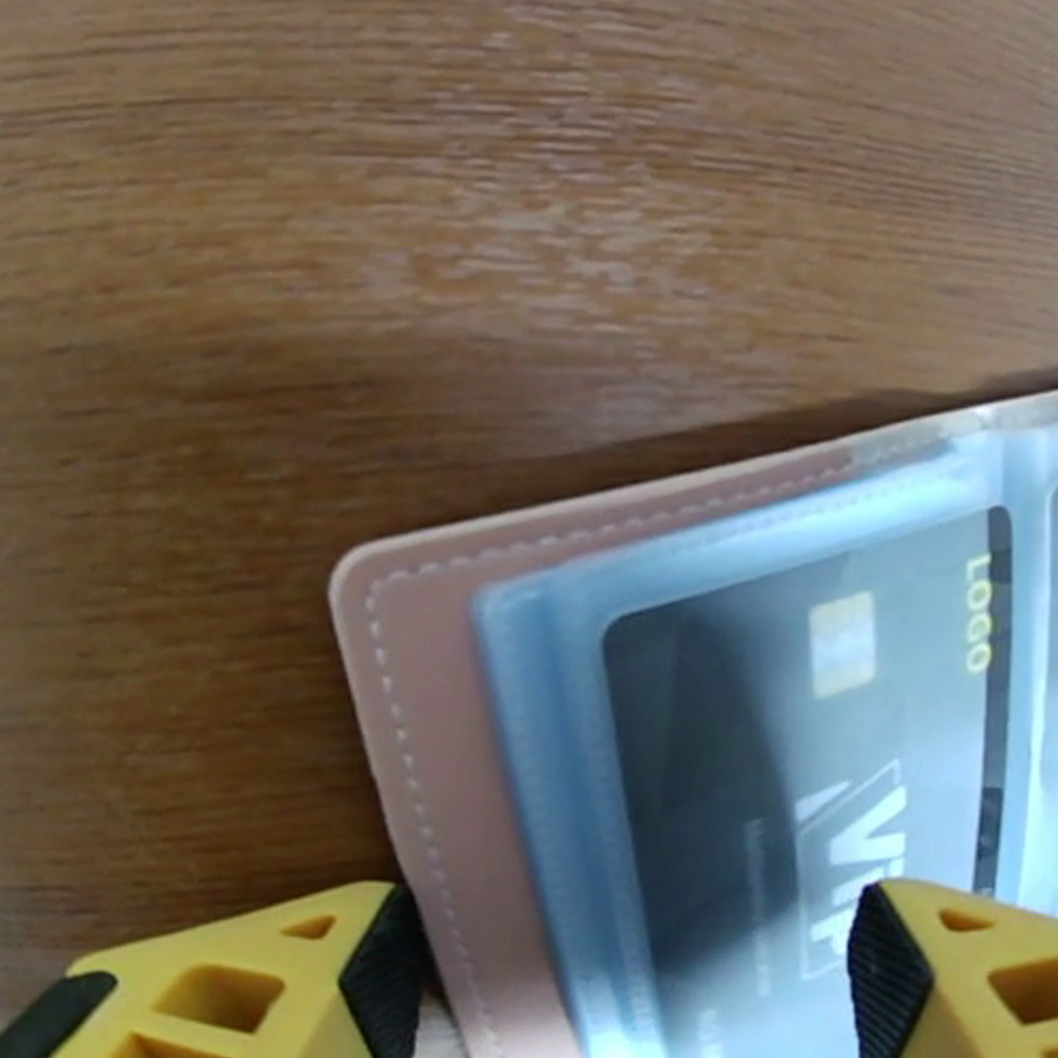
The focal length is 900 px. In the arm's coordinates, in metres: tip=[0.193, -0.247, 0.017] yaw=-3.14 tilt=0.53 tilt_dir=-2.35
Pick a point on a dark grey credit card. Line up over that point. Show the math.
Dark grey credit card: pixel (795, 736)
Where the gripper would land: (645, 884)
Offset right in the picture: about 0.019 m
Offset up in the picture: about 0.016 m
Picture right, in the arm's axes = (cos(yaw), sin(yaw)) = (cos(-3.14), sin(-3.14)) = (-1.000, -0.002)
Picture up, in the arm's axes = (-sin(yaw), cos(yaw)) = (0.002, -1.000)
Move = offset right * picture right + offset up * picture up = 0.019 * (-1.000, -0.002) + 0.016 * (0.002, -1.000) = (-0.019, -0.016) m
Target = tip + move = (0.193, -0.247) + (-0.019, -0.016) = (0.174, -0.263) m
Distance to move = sqrt((-0.019)^2 + (-0.016)^2) = 0.025 m
Lined up before the move (within 0.02 m)? 0.025 >= 0.02, so no
